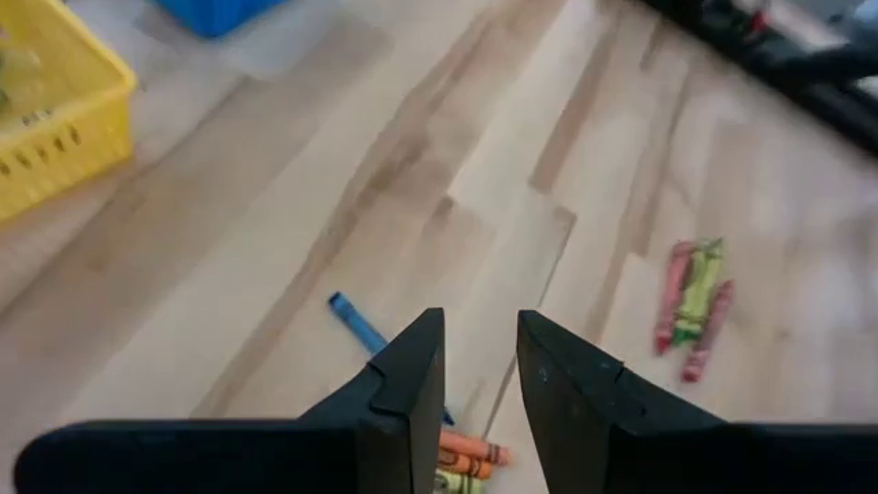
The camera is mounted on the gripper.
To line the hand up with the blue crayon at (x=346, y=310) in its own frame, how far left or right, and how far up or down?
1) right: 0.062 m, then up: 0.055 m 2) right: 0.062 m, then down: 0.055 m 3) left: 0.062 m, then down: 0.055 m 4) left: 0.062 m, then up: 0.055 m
3) left: 0.062 m, then down: 0.055 m
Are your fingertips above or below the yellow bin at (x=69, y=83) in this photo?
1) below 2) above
1) below
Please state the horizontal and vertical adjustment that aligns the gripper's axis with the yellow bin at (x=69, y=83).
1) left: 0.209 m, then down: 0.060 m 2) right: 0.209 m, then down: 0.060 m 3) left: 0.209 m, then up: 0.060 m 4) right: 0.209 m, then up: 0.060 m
3) left: 0.209 m, then up: 0.060 m
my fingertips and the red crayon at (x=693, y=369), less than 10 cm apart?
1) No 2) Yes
1) No
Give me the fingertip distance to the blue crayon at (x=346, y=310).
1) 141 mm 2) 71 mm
1) 141 mm
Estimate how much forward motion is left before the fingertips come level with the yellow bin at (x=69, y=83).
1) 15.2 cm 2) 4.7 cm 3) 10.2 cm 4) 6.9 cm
1) 15.2 cm
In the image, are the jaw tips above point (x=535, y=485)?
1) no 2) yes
2) yes
